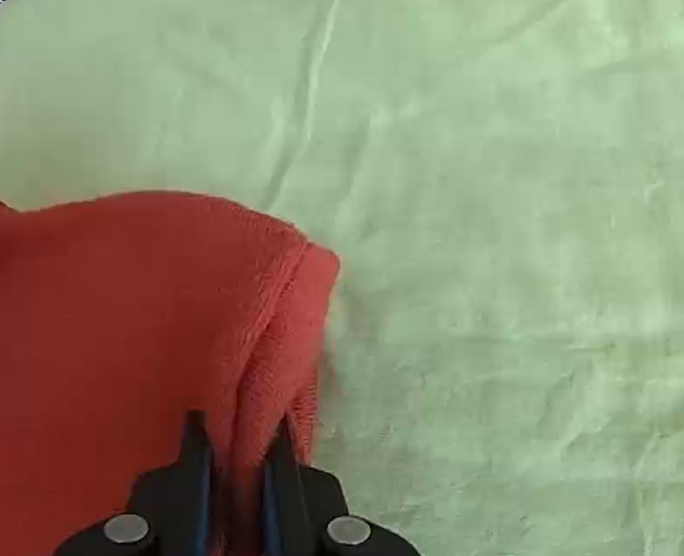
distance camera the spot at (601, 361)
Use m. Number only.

0.13

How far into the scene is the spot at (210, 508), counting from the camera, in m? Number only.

0.09

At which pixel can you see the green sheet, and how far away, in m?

(589, 148), 0.15 m

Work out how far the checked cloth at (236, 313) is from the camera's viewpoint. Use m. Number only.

Checked cloth not visible.

